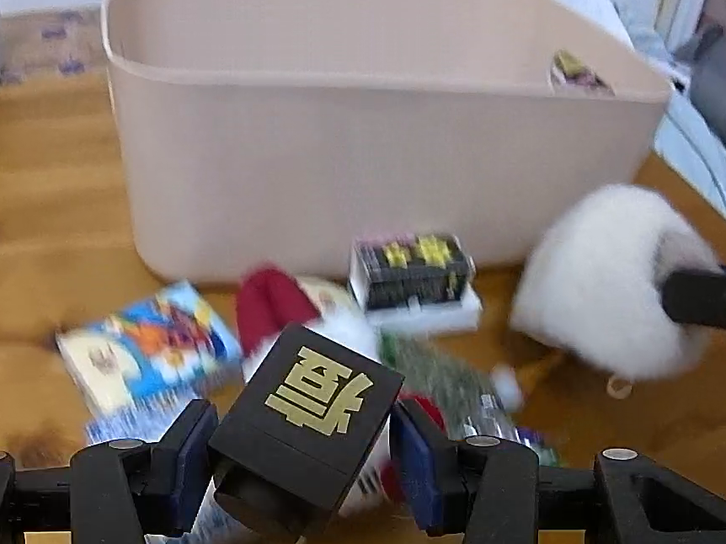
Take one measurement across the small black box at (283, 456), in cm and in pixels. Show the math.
Real size ≈ 4.6 cm
Edges: (247, 525), (342, 346)
Apparent size = √((342 - 247)² + (525 - 346)²) = 203 px
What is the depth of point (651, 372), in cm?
21.2
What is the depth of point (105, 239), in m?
0.322
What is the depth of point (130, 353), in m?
0.237
